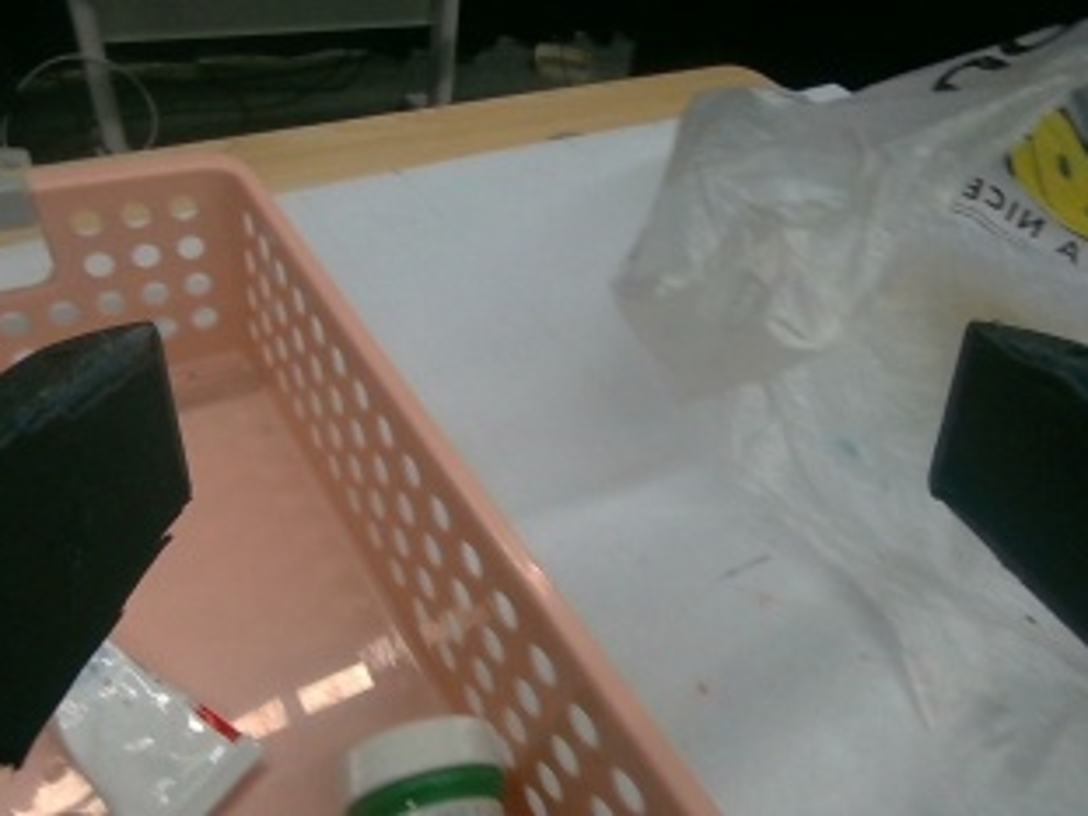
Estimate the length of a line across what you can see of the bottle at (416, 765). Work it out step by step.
Actual size: about 3.8 cm
Edge pixels: (348, 765), (509, 765)
Size in the image = 509 - 348 = 161 px
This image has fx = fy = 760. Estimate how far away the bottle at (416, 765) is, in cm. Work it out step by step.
Depth = focal length * actual size / size in the image = 760 * 3.8 / 161 = 17.9 cm
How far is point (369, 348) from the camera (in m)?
0.203
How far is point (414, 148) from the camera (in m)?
0.463
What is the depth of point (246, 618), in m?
0.230
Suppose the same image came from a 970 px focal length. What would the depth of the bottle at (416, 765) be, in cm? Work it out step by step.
Depth = focal length * actual size / size in the image = 970 * 3.8 / 161 = 22.9 cm
